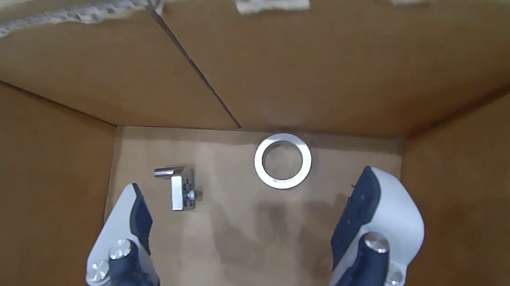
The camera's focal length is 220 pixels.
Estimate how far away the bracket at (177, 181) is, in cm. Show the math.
True size: about 4.3 cm
Endpoints: (172, 166), (186, 209)
Size in pixels = sqrt((186 - 172)^2 + (209 - 166)^2) = 45 px
Depth = focal length * true size / size in pixels = 220 * 4.3 / 45 = 21.0 cm
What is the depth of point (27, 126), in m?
0.16
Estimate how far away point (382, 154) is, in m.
0.19
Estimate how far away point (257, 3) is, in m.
0.07
